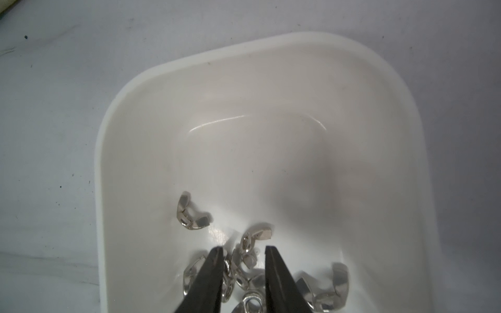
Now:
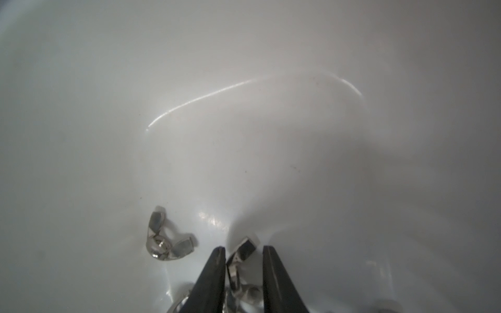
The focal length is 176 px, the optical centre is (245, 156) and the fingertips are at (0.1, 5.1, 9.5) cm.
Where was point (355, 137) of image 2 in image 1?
[323, 155]
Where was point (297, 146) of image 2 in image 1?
[286, 158]
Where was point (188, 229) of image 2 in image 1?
[206, 209]
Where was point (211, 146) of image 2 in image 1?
[228, 152]
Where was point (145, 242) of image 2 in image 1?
[176, 215]
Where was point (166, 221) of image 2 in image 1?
[190, 203]
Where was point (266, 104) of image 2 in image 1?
[266, 129]
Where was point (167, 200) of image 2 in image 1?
[192, 187]
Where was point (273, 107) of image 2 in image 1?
[271, 131]
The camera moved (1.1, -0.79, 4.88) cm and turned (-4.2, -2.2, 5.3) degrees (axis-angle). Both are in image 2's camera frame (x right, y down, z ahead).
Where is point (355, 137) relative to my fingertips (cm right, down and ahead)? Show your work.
In image 1: (323, 155)
Lens distortion: small
Corrected for the turn = (323, 155) rotated by (4.2, 2.2, -5.3) degrees = (331, 134)
Shift in x = 331 - 355 = -24 px
Pixels from centre = 331 - 245 = 86 px
Depth = (focal length * move right - pixels from centre * move ahead) / shift = (176 * 1.1 - 86 * 4.88) / (-24) = (193.6 - 419.68) / (-24) = -226.08 / (-24) = 9.4 cm
Right of the camera = (x - centre x) * depth / focal length = (355 - 245) * 9.4 / 176 = 5.9 cm
Down from the camera = (y - centre y) * depth / focal length = (137 - 156) * 9.4 / 176 = -1.0 cm
Offset = (right, down, depth) - fingertips = (5.9, -1.0, 9.4) - (0.1, 5.1, 9.5) = (5.8, -6.1, -0.1) cm
Between the fingers? no
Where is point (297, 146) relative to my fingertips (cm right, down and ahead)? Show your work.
In image 1: (286, 158)
Lens distortion: small
Corrected for the turn = (286, 158) rotated by (4.2, 2.2, -5.3) degrees = (293, 141)
Shift in y = 141 - 146 = -5 px, too small to triangulate
Estimated depth ≈ 9.2 cm
Right of the camera = (x - centre x) * depth / focal length = (297 - 245) * 9.2 / 176 = 2.7 cm
Down from the camera = (y - centre y) * depth / focal length = (146 - 156) * 9.2 / 176 = -0.5 cm
Offset = (right, down, depth) - fingertips = (2.7, -0.5, 9.2) - (0.1, 5.1, 9.5) = (2.6, -5.6, -0.3) cm
Between the fingers? no
